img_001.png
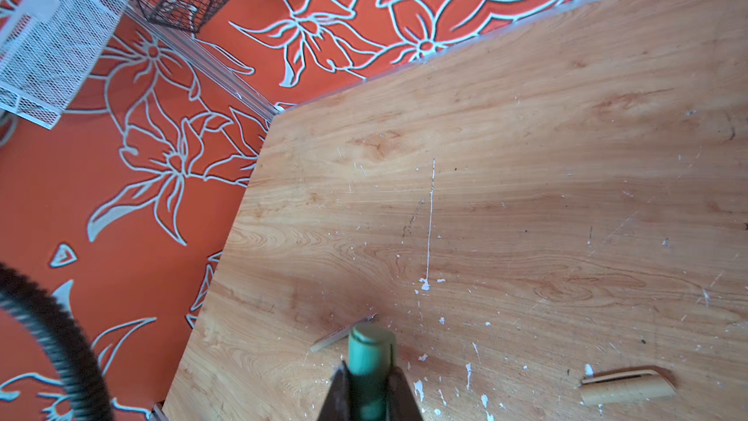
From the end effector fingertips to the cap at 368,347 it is 0.7 inches.
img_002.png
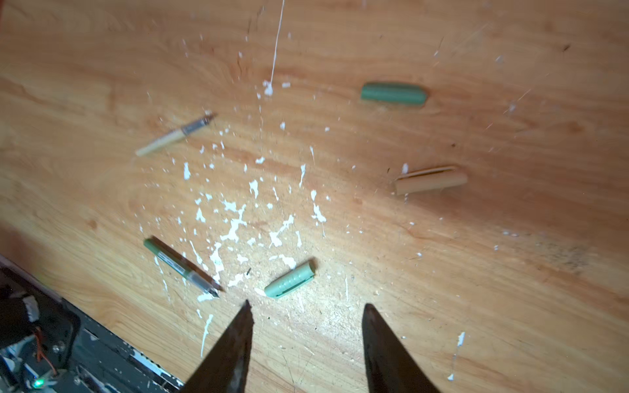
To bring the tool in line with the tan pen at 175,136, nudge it left.
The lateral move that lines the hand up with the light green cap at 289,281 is 0.7 inches left.
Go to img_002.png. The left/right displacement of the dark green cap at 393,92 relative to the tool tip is 3.3 inches right.
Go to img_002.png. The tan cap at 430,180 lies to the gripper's right.
